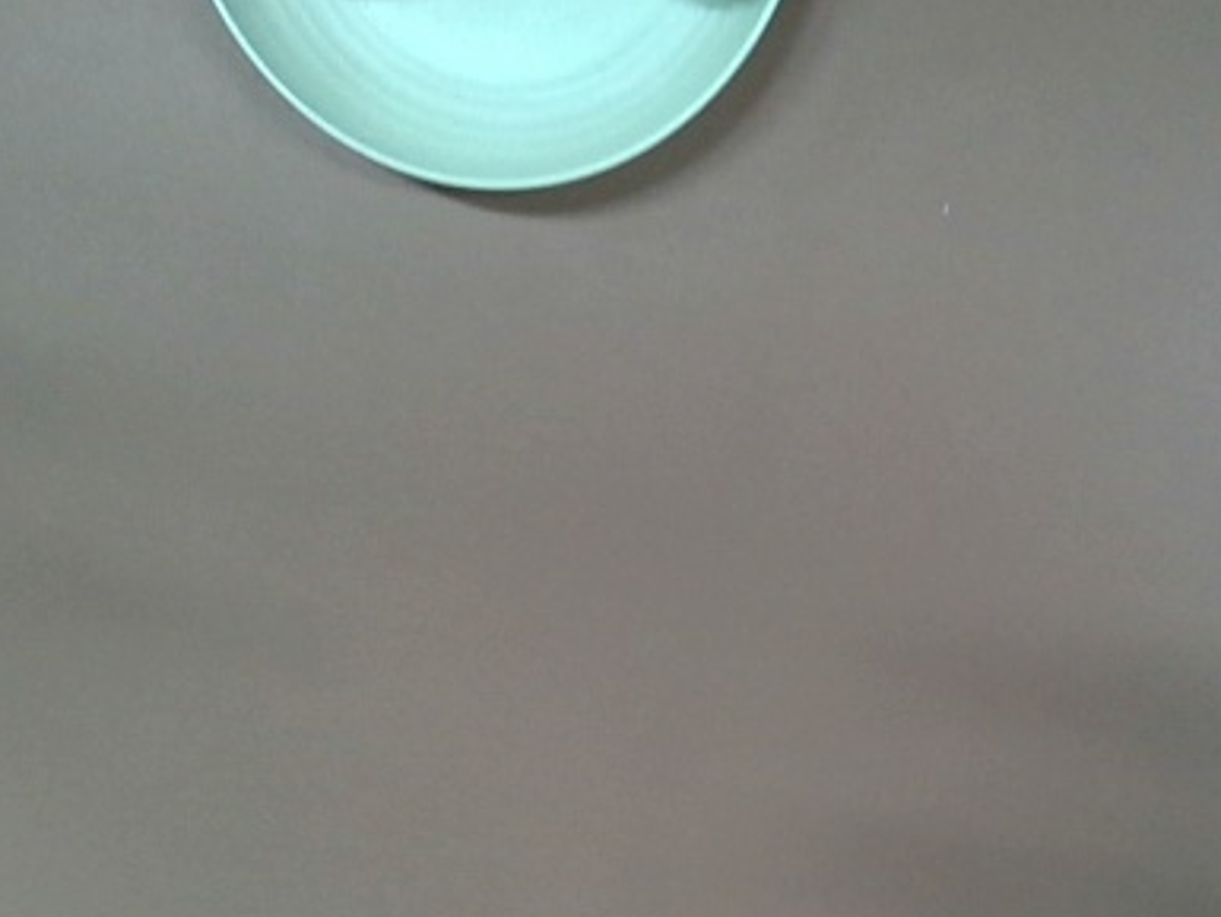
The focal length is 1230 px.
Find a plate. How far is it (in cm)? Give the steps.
Position in the image: (474, 36)
Edges: (229, 30), (762, 30)
Size in pixels = 762 − 229 = 533 px
True size ≈ 19.3 cm
Depth = focal length × true size / size in pixels = 1230 × 19.3 / 533 = 44.5 cm
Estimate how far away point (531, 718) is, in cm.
53.4
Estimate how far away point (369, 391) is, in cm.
49.9
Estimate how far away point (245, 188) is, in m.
0.480
